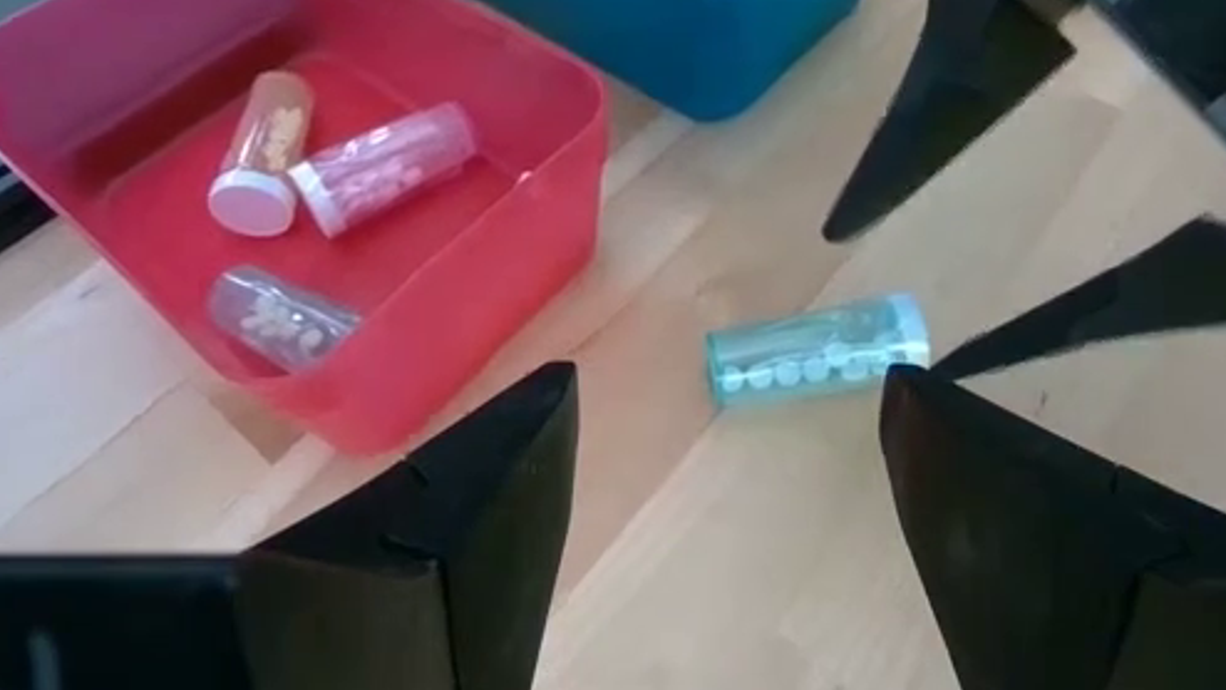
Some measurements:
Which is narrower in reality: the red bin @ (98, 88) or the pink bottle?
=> the pink bottle
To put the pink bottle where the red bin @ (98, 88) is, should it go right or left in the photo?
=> left
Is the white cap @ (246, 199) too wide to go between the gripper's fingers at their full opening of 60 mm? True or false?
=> false
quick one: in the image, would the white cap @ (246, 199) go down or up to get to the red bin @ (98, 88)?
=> up
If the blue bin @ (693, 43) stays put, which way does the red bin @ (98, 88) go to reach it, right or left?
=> right
